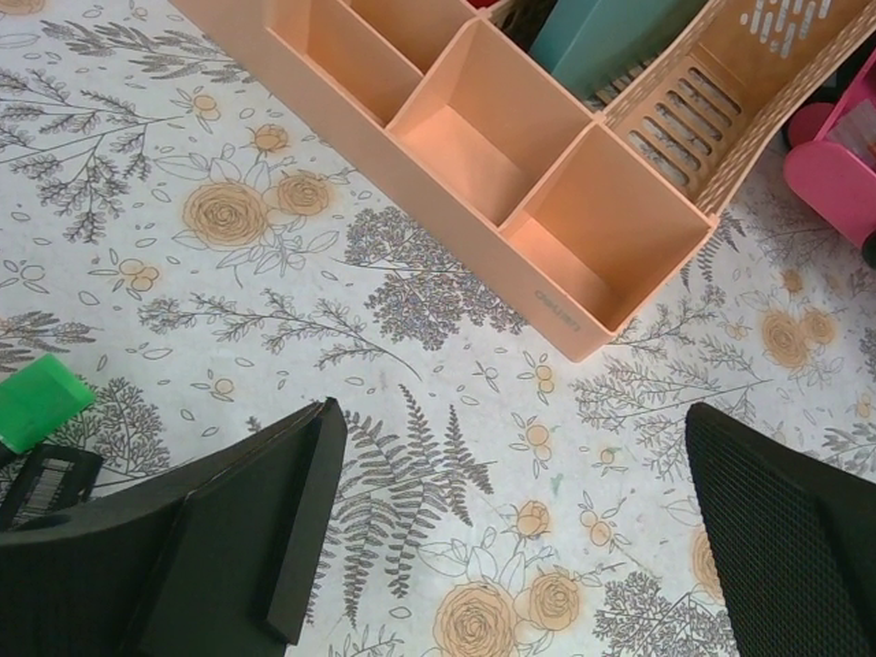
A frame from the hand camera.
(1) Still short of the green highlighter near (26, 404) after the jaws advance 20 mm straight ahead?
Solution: Yep.
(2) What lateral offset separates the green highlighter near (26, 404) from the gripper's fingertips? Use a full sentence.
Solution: The left/right displacement of the green highlighter near (26, 404) relative to the tool tip is 187 mm left.
